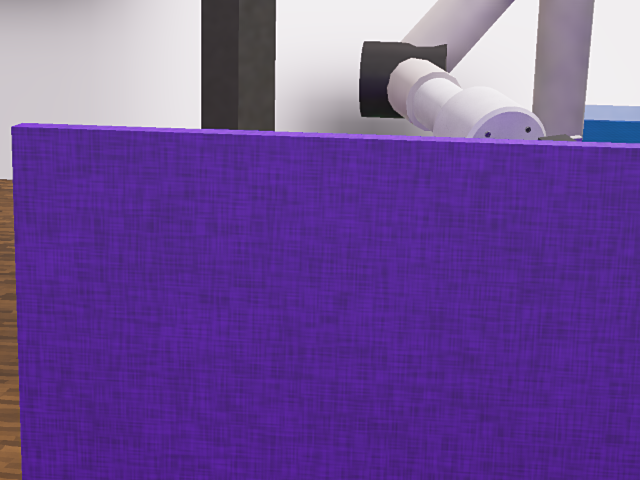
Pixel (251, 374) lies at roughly 0.764 m from the camera.
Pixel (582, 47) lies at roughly 1.255 m from the camera.
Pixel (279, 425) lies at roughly 0.769 m from the camera.
